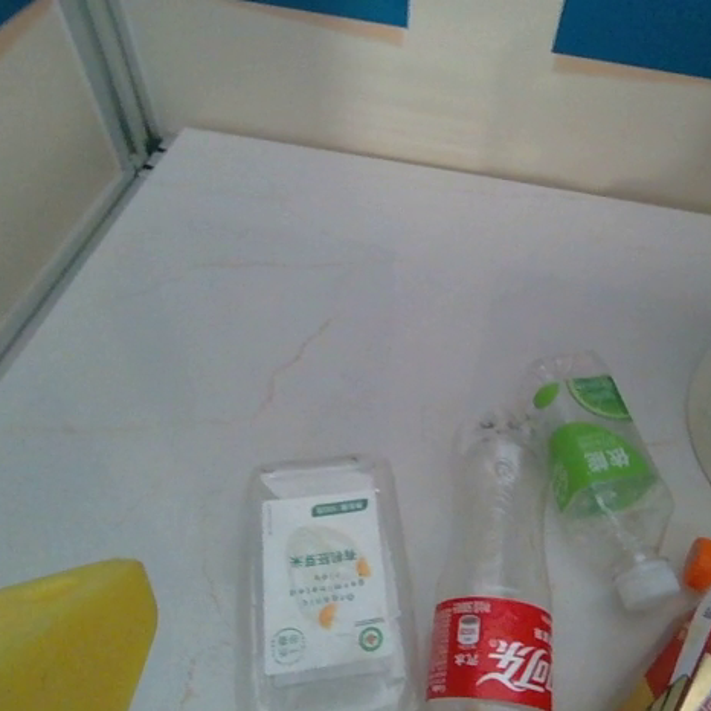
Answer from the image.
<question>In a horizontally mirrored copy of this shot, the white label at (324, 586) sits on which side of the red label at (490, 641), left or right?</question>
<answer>right</answer>
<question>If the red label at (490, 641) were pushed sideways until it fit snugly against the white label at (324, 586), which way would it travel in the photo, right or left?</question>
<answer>left</answer>
